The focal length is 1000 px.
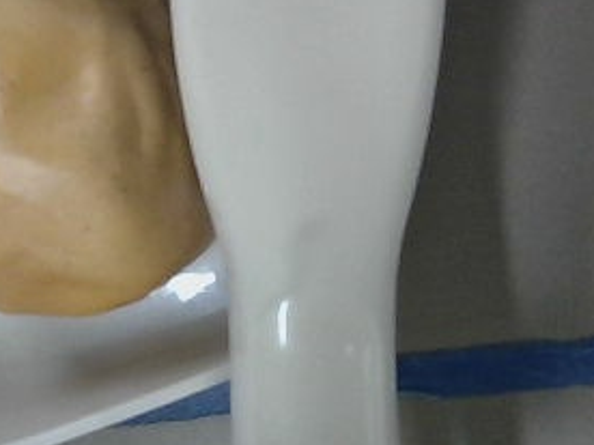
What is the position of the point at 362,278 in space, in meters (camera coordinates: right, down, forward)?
(0.009, 0.008, 0.138)

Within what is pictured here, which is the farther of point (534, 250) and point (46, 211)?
point (534, 250)

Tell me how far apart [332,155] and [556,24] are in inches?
3.25

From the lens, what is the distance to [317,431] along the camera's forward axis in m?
0.136

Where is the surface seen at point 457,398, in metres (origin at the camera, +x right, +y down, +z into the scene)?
(0.033, 0.037, 0.210)

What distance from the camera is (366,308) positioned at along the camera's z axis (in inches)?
5.44

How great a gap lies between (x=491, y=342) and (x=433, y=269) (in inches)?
0.75

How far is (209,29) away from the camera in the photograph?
0.451 feet

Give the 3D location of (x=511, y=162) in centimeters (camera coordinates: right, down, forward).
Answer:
(4.3, -1.2, 20.4)

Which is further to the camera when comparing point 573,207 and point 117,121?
point 573,207

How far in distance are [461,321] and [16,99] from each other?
0.103 metres

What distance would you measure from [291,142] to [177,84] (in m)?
0.033

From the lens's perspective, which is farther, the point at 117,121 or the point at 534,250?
the point at 534,250

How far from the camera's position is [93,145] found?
15.6 cm

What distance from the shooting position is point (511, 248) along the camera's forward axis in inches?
8.09

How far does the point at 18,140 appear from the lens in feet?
0.510

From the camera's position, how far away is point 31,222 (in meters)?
0.158

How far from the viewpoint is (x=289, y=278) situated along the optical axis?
0.451 ft

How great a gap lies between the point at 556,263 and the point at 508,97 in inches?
1.36

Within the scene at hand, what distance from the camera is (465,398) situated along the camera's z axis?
210mm
